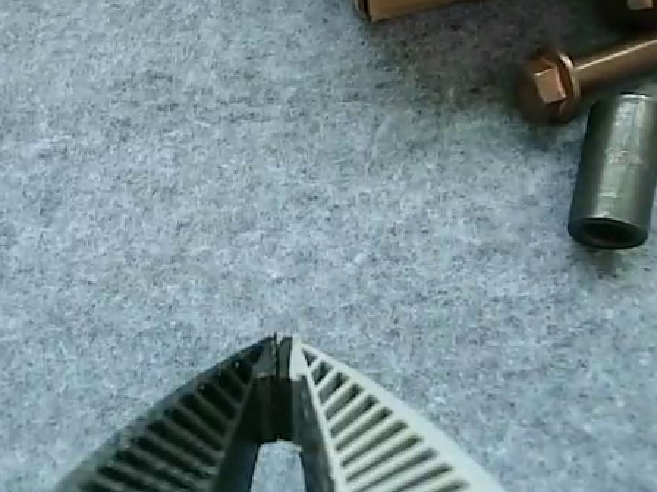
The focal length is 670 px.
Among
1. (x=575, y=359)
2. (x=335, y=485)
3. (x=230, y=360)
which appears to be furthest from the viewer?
(x=575, y=359)

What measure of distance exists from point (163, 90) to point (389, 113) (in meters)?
0.064

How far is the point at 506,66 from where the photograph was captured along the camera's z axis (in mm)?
177

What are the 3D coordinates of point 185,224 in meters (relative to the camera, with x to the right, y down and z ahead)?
(-0.037, -0.006, 0.171)

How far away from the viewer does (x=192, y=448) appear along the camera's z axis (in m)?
0.095

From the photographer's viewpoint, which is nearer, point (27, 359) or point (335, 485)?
point (335, 485)

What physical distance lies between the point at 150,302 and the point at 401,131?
78mm

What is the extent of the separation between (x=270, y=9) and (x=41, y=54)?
69 mm

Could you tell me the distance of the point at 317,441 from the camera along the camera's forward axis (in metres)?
0.099

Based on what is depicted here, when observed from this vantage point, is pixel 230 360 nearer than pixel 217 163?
Yes

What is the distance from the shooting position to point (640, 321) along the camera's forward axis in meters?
0.152

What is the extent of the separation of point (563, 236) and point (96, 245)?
11.7cm

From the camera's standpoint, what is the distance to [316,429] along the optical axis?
0.333 feet

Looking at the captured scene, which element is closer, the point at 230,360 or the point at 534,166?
the point at 230,360

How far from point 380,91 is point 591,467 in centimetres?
10.4

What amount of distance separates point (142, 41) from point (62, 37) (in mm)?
26

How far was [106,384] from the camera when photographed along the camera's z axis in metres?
0.158

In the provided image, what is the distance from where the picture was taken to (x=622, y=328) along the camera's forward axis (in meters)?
0.152

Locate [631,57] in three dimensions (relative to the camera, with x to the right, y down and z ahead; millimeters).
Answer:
(73, -45, 165)

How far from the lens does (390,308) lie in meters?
0.158

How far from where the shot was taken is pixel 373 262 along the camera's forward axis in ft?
0.532

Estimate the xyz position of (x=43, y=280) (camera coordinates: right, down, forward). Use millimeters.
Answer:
(-74, 9, 169)

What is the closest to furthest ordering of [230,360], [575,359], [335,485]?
1. [335,485]
2. [230,360]
3. [575,359]
